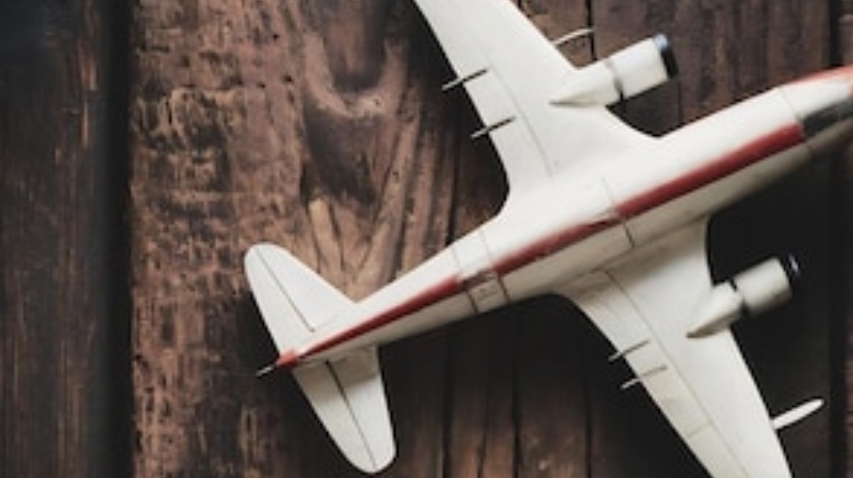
Can you tell how far the toy airplane located at 583,225 is from the camera? No need to be exact. Write numbers in words.
Answer: Sixty-one centimetres.
Can you tell how far the red stripe on fuselage located at 563,234 is from the camera? No need to be exact. Write numbers in words.
Answer: Sixty-one centimetres.
Can you tell how far the airplane fuselage located at 624,202 is from the camera? No need to be exact. Write numbers in words.
Answer: Sixty-one centimetres.
Can you tell how far the spot at 572,100 is from the camera? No need to be exact. Write numbers in words.
Answer: Sixty-one centimetres.
Can you tell how far the spot at 673,106 is from the camera? No need to be exact. Write numbers in words.
Answer: Sixty-three centimetres.
Can you tell how far the spot at 470,298 is from the camera? No need to be exact. Write numbers in words.
Answer: Sixty-one centimetres.
The spot at 231,225 is less than 40 centimetres from camera, true?
Answer: No.
